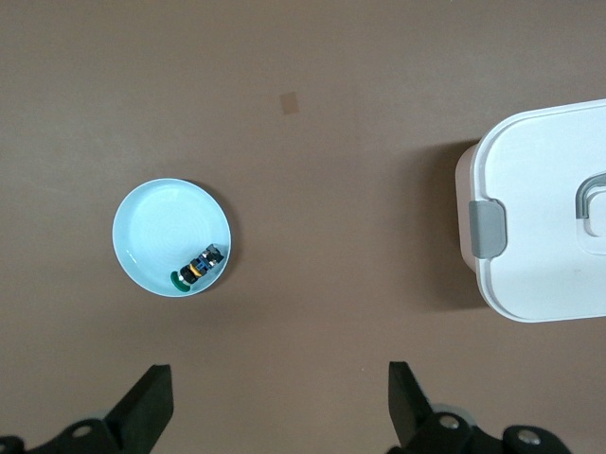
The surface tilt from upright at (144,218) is 90°.
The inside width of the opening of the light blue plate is 17.5 cm.
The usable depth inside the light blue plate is 1.5 cm.
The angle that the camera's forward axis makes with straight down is 9°.
